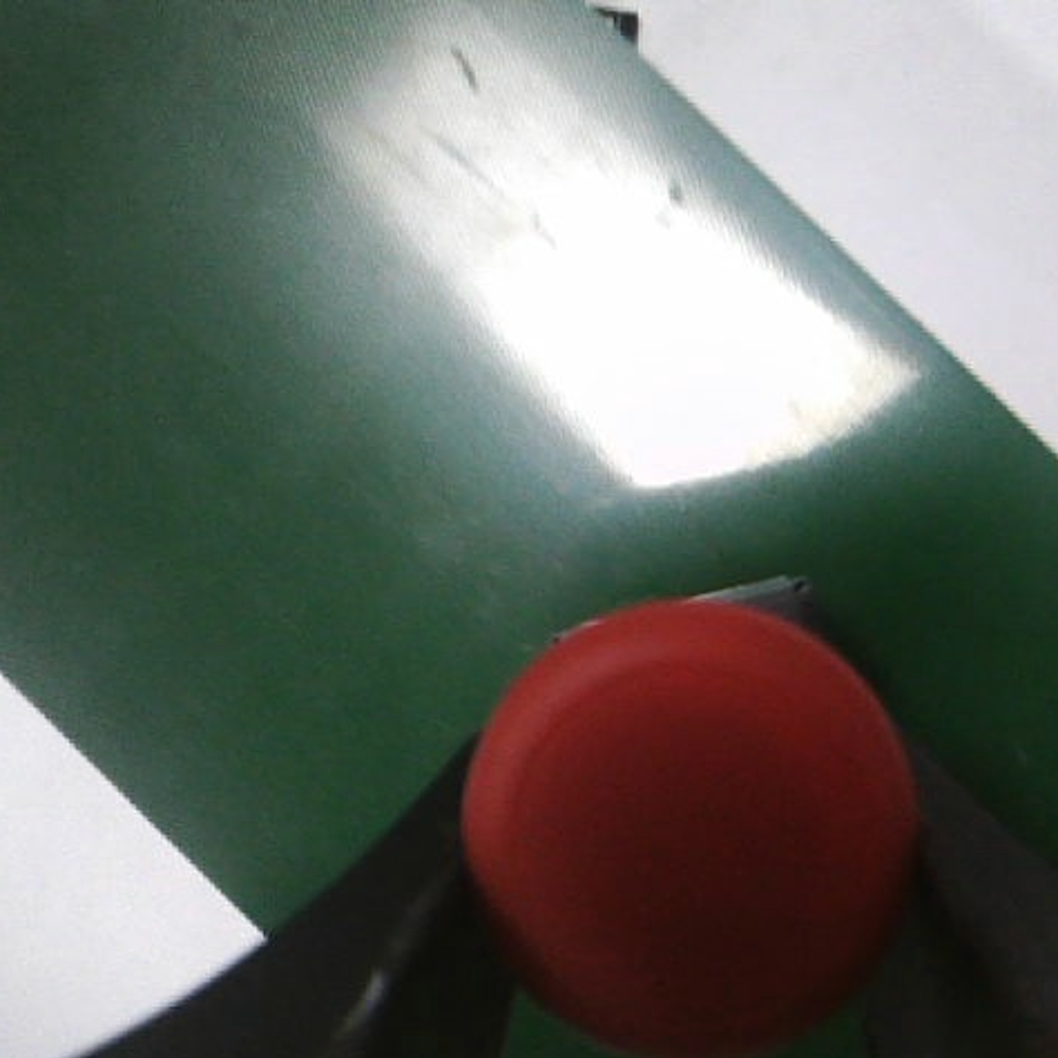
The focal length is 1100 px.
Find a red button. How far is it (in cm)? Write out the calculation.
Location: (690, 797)
Edges: (491, 910), (900, 749)
Apparent span = √((900 − 491)² + (910 − 749)²) = 440 px
True span ≈ 3.5 cm
Distance from the camera = focal length × true span / apparent span = 1100 × 3.5 / 440 = 8.8 cm
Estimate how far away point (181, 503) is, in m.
0.189
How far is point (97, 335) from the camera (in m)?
0.190
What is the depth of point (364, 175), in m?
0.186
